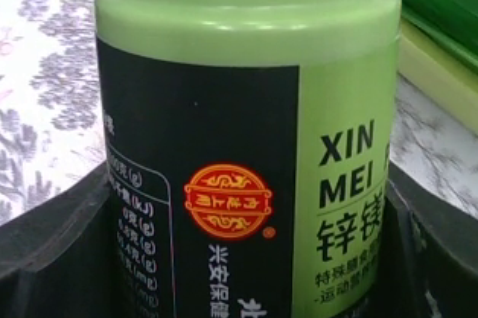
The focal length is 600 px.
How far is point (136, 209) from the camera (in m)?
0.09
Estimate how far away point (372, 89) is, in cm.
8.8
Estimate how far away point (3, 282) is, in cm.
6.6
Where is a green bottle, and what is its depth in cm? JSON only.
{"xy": [247, 12], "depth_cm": 7.8}
